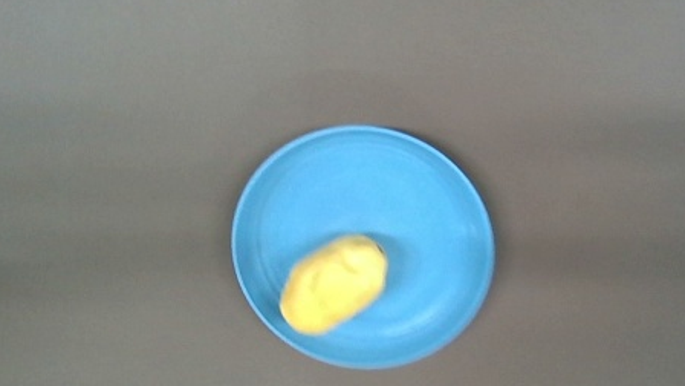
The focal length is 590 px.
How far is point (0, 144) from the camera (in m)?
0.450
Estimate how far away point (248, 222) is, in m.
0.455
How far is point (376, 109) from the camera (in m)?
0.437
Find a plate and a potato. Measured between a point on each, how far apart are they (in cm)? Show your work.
Plate: at (427, 244), depth: about 46.9 cm
Potato: at (335, 285), depth: about 42.6 cm
Offset across the image: about 7.2 cm
Depth offset = 46.9 - 42.6 = 4.3 cm
Straight-line distance = sqrt(offset across the image^2 + depth offset^2) = sqrt(7.2^2 + 4.3^2) = 8.4 cm
